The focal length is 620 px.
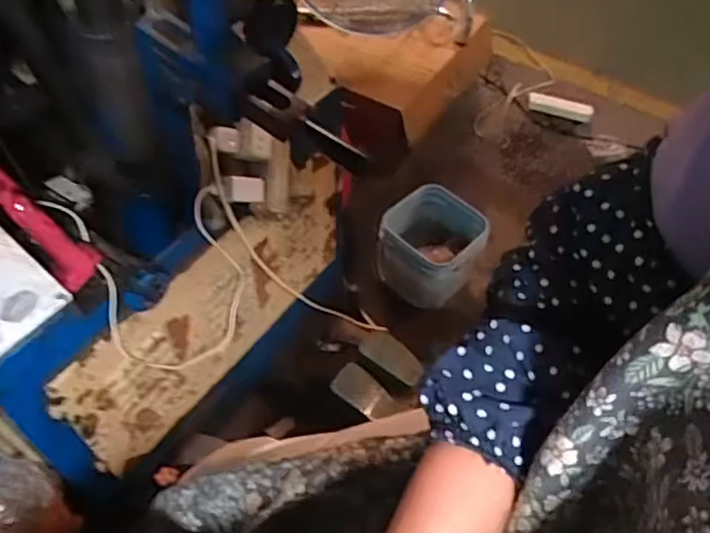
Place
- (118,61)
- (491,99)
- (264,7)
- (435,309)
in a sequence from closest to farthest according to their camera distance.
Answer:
1. (264,7)
2. (118,61)
3. (435,309)
4. (491,99)

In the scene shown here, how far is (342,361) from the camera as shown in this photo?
4.545 feet

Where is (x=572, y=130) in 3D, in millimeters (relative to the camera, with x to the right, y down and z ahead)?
(730, -456, 2037)

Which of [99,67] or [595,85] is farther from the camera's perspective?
[595,85]

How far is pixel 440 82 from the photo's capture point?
1909 millimetres

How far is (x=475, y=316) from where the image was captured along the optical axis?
1.562m

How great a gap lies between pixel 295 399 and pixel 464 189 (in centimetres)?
83.5

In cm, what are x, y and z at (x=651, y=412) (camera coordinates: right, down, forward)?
(12.6, 6.2, 25.5)

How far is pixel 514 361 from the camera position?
1.116ft

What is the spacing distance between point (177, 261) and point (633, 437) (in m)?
0.693

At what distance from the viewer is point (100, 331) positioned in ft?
2.621

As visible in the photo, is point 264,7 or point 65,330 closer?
point 264,7

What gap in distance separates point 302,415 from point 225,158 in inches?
26.70

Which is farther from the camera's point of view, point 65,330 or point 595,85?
point 595,85

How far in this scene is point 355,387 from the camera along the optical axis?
1.259 metres

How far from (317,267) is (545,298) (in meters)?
0.907

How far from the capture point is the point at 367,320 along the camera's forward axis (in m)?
1.462

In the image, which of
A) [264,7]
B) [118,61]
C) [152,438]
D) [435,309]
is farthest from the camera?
[435,309]

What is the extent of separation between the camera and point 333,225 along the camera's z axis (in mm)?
1215

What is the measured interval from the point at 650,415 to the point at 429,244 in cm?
129.2

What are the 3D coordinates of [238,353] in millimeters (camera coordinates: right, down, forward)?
(-203, 153, 1126)

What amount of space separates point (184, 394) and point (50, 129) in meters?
0.464

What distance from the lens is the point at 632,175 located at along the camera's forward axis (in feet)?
1.093
